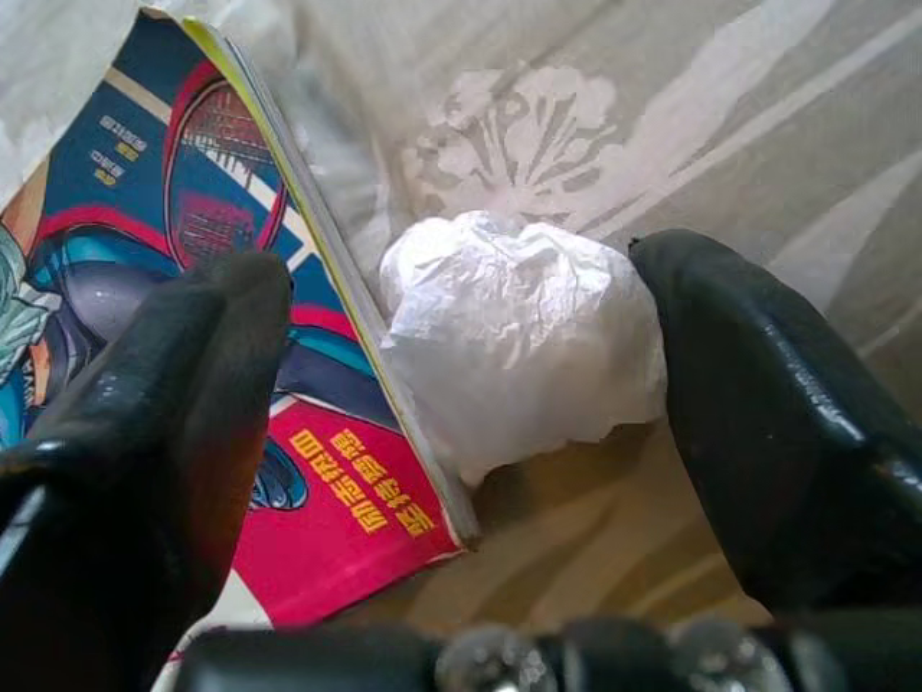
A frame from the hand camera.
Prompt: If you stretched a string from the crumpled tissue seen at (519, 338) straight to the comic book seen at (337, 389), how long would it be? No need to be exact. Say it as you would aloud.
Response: five centimetres

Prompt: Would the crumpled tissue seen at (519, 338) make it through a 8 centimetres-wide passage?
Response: yep

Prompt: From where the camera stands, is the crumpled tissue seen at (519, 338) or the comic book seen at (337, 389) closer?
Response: the crumpled tissue

